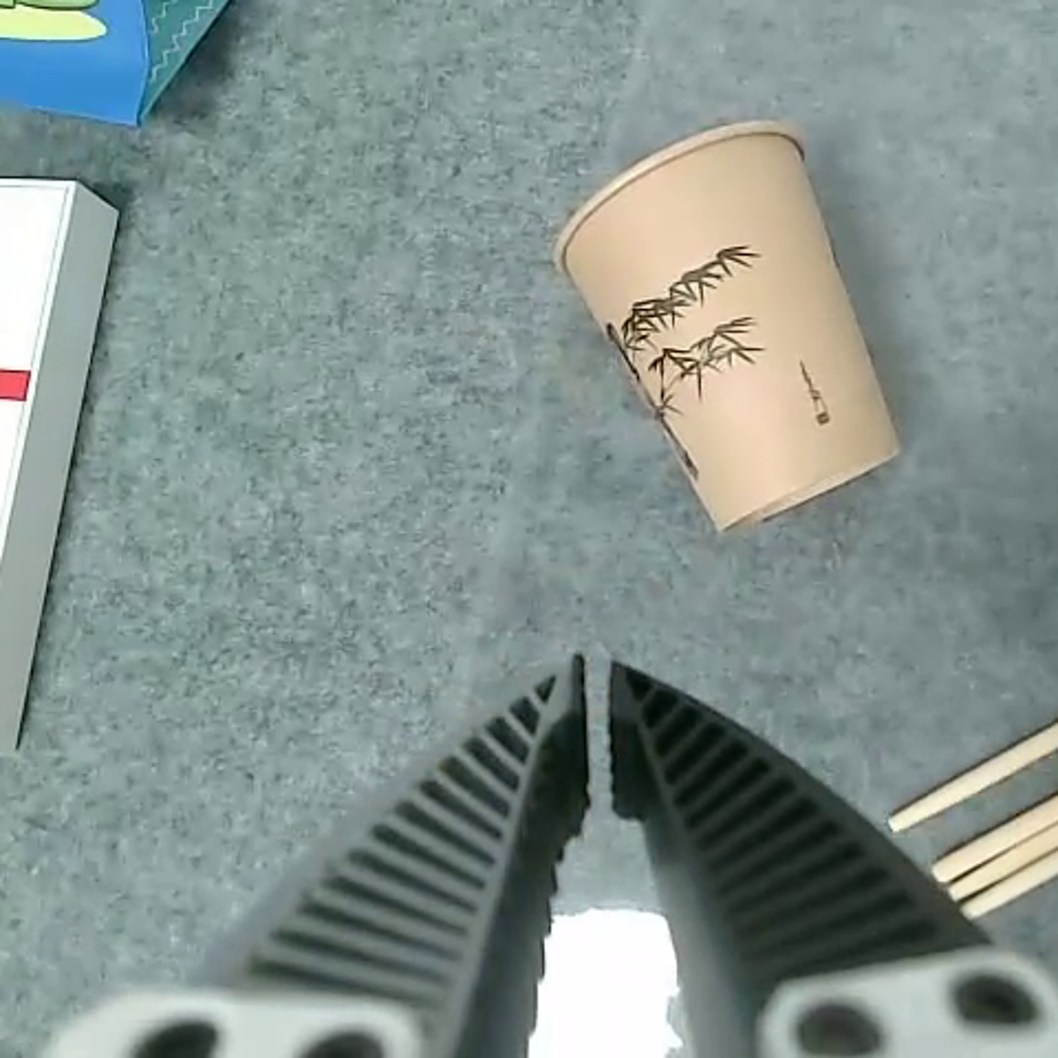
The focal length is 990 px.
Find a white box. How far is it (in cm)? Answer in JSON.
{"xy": [34, 236], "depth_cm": 32.3}
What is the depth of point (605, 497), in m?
0.302
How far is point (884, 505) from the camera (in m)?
0.290
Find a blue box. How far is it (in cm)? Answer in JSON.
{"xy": [69, 56], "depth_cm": 31.9}
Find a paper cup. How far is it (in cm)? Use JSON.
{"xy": [699, 263], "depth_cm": 24.1}
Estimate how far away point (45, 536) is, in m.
0.323
